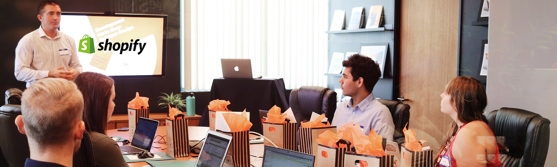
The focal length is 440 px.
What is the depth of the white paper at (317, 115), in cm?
199.5
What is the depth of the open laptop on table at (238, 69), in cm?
423.0
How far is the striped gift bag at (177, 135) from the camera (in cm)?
234.2
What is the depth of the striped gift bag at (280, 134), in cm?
208.2
